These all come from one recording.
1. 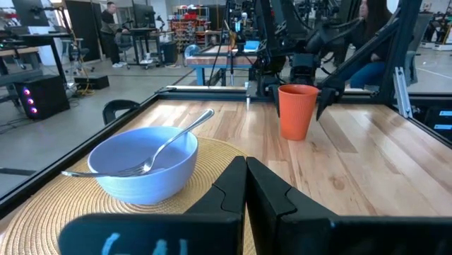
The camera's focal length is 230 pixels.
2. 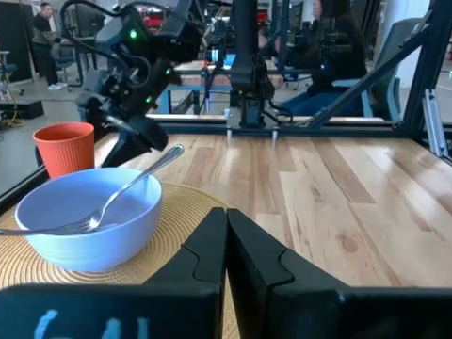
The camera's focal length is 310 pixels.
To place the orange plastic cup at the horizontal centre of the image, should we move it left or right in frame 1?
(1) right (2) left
(2)

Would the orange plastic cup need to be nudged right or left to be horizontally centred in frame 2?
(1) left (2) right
(2)

